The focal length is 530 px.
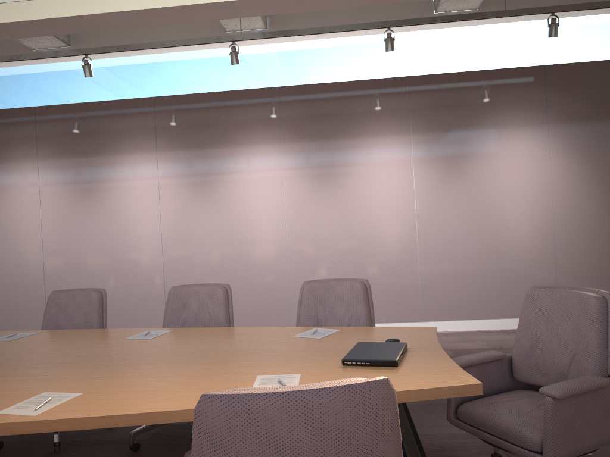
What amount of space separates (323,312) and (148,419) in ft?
6.35

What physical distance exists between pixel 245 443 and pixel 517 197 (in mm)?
5647

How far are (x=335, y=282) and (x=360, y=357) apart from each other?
143 centimetres

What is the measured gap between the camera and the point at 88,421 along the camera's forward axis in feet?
5.53

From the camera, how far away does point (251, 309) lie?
6.44 m

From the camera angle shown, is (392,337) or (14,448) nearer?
(392,337)

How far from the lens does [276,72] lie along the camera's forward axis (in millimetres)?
6724

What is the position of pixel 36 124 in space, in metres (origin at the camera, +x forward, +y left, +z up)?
(6.68, 3.40, 1.32)

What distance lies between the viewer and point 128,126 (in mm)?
6568

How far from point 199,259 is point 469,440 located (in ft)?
13.6

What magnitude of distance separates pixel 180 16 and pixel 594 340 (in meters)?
3.77

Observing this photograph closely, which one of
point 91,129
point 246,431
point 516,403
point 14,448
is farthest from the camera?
point 91,129

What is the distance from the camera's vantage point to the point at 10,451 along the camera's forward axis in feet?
11.0

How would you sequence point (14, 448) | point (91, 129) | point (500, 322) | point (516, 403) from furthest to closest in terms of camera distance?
point (91, 129), point (500, 322), point (14, 448), point (516, 403)

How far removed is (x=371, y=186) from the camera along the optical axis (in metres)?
6.29

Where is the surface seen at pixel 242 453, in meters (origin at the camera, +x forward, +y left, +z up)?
(1.21, 0.14, -0.52)

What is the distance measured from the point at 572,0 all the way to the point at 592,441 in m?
5.58

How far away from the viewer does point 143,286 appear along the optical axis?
6.56 metres

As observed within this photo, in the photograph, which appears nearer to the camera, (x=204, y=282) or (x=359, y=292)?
(x=359, y=292)

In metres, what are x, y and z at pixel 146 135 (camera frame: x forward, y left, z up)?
(6.55, 1.96, 1.15)

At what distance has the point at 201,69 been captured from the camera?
6.81 m

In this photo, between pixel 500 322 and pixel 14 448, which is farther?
pixel 500 322

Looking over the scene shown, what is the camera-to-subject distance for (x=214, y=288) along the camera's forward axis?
3689 mm
